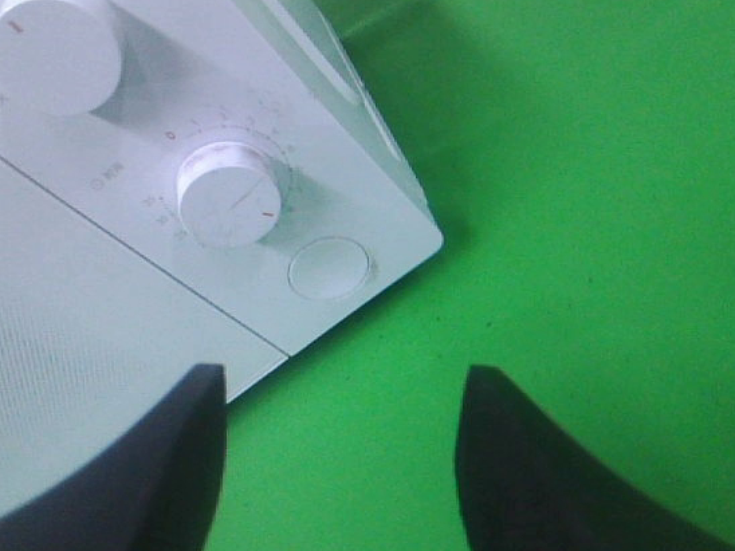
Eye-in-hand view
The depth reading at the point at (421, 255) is 29.3 centimeters.
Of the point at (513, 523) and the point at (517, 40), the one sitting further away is the point at (517, 40).
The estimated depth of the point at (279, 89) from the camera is 23.0 centimeters.
